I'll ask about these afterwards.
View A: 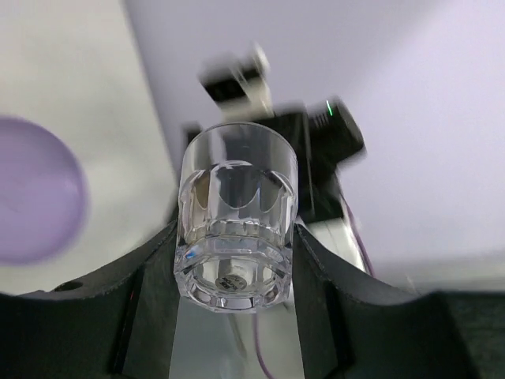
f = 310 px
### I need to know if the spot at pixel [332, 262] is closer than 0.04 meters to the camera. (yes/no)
no

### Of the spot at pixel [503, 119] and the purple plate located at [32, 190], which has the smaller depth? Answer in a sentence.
The nearer one is the purple plate located at [32, 190].

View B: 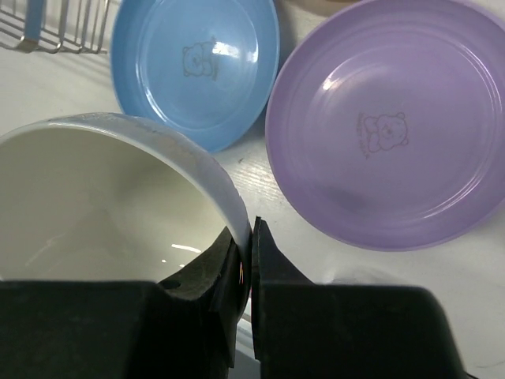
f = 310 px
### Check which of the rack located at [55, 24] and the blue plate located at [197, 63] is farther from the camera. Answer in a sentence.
It would be the rack.

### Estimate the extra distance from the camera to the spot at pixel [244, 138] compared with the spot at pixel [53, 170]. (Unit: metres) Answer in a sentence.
The spot at pixel [244, 138] sits 0.186 meters further back.

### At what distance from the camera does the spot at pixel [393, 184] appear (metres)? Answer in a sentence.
I'd estimate 0.267 meters.

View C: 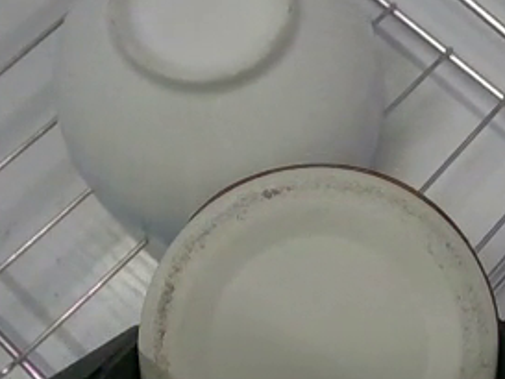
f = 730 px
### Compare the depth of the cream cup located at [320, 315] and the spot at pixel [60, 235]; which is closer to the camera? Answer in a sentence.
The cream cup located at [320, 315] is closest.

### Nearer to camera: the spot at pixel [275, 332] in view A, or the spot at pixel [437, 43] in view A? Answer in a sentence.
The closer one is the spot at pixel [437, 43] in view A.

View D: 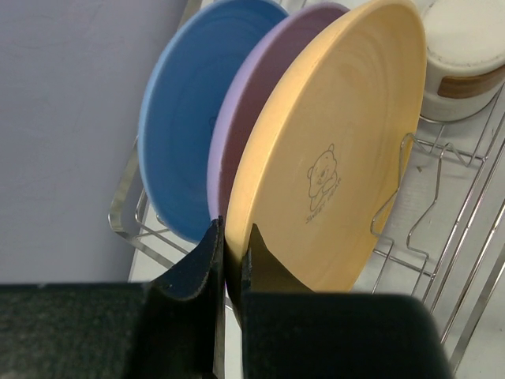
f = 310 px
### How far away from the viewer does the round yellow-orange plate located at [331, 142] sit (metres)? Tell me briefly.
Looks like 0.180 meters.

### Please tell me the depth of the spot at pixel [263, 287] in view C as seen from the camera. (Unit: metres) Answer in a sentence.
The camera is 0.127 meters from the spot at pixel [263, 287] in view C.

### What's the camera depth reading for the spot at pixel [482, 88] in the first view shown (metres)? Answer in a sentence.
I'd say 0.657 meters.

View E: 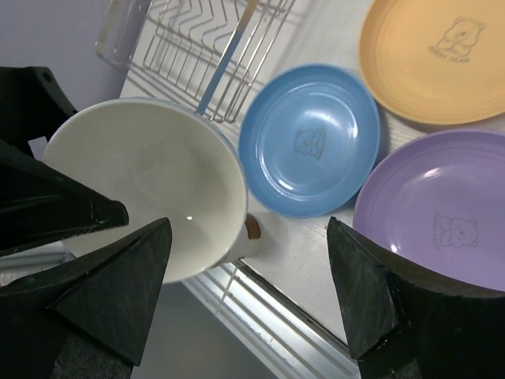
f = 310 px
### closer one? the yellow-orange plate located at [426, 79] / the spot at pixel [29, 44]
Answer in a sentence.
I'd say the yellow-orange plate located at [426, 79].

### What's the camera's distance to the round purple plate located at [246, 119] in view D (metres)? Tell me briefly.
Depth: 0.158 meters.

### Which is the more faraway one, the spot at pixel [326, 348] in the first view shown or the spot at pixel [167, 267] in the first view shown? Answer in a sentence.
It would be the spot at pixel [167, 267] in the first view shown.

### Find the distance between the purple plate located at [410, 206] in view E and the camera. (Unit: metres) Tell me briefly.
Approximately 0.341 meters.

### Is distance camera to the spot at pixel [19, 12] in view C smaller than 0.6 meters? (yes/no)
yes

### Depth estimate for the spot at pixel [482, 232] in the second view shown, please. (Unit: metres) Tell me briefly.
Close to 0.250 meters.

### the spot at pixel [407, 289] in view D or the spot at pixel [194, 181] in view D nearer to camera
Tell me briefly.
The spot at pixel [194, 181] in view D, I think.

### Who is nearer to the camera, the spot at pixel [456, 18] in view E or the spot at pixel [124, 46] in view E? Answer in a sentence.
The spot at pixel [456, 18] in view E is nearer the lens.

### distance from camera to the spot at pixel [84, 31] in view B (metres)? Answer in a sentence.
The camera is 0.387 meters from the spot at pixel [84, 31] in view B.

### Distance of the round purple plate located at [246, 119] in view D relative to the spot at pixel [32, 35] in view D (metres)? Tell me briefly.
Close to 0.281 meters.

